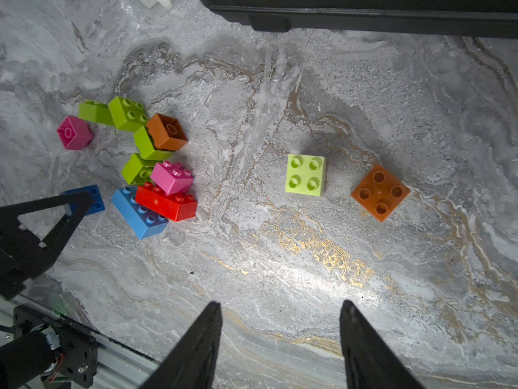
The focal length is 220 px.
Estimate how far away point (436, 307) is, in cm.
19.6
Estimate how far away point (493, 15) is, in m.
0.141
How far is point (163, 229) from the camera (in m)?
0.284
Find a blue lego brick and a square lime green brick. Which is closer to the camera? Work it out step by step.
Blue lego brick: at (147, 223), depth ≈ 25.6 cm
Square lime green brick: at (305, 166), depth ≈ 18.6 cm
Depths: 18.6 < 25.6
Closer: square lime green brick
